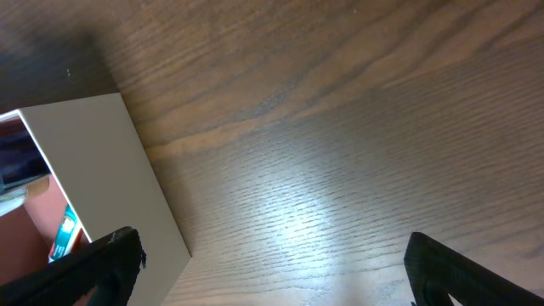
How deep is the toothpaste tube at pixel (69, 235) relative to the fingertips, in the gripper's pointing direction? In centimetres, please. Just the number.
15.9
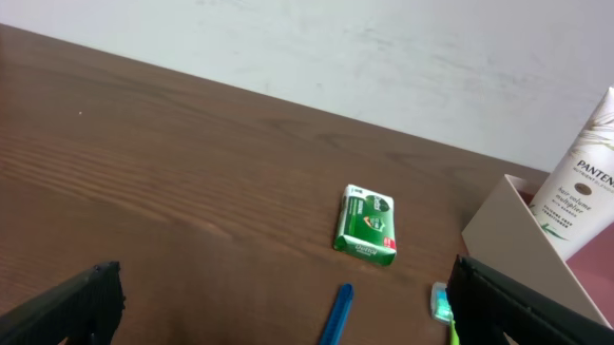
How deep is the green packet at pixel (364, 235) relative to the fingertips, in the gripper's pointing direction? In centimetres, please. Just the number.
19.3
